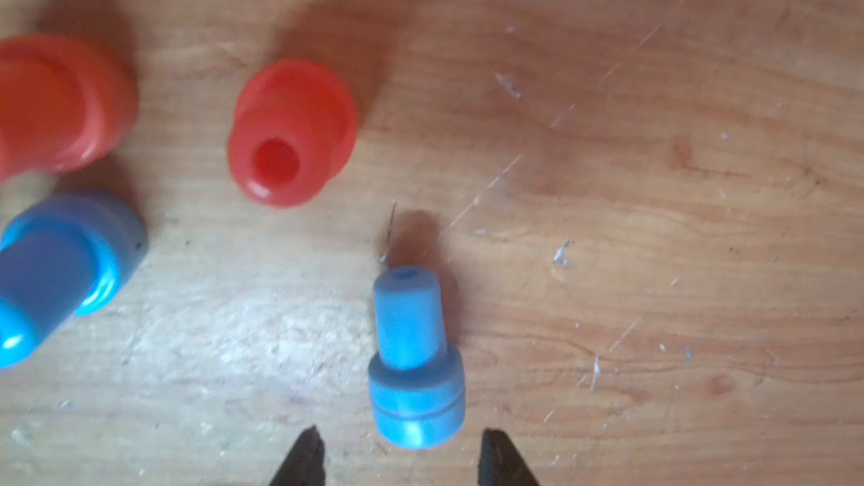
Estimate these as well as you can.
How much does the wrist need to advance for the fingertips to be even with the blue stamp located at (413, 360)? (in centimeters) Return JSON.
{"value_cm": 2.5}
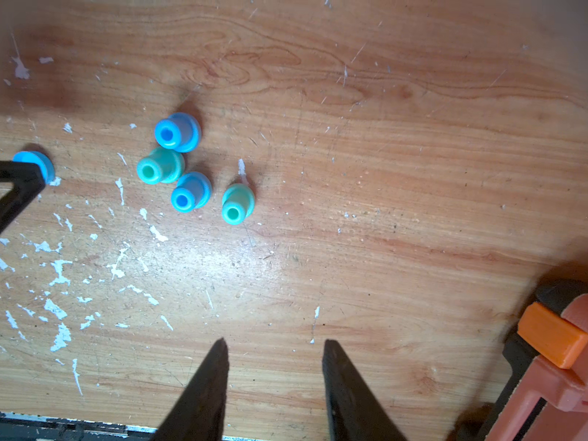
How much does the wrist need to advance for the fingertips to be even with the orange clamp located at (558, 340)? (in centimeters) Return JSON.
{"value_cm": 7.7}
